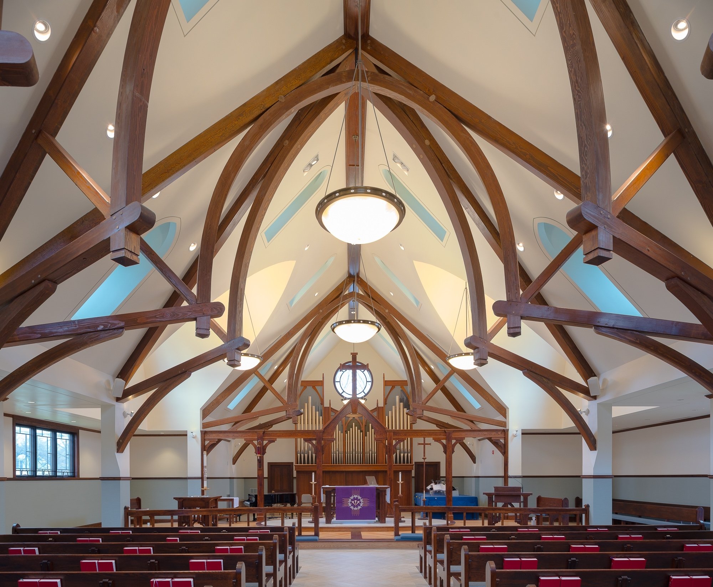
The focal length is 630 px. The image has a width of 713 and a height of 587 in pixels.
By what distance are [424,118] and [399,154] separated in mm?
1390

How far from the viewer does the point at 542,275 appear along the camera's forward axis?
879cm

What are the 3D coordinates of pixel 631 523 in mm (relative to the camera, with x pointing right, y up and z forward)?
(7702, -6439, 17594)

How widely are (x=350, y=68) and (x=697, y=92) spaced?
16.4 feet

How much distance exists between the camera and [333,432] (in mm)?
19188

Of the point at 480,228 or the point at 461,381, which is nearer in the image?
the point at 480,228

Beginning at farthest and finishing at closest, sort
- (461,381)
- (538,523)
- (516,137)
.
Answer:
(461,381) → (538,523) → (516,137)

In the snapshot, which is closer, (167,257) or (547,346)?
(167,257)

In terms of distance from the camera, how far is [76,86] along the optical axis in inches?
252

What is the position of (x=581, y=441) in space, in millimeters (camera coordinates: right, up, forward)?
(7586, -4985, 21172)

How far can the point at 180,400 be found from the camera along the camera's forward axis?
1823cm

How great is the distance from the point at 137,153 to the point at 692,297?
598cm

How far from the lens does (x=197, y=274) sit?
9477mm

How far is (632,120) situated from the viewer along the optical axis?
23.3 feet

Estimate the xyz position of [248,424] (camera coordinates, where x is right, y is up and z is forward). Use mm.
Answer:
(-4041, -4887, 23469)

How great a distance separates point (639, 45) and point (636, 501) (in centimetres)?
1547

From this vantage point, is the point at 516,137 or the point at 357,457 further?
the point at 357,457

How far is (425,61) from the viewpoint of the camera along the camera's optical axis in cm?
891

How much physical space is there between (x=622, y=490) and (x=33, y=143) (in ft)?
61.4

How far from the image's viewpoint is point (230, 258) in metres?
12.7

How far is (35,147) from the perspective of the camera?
6.62 metres

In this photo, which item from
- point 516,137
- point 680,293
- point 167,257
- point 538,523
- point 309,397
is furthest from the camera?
point 309,397

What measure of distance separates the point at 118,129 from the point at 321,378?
18971 mm
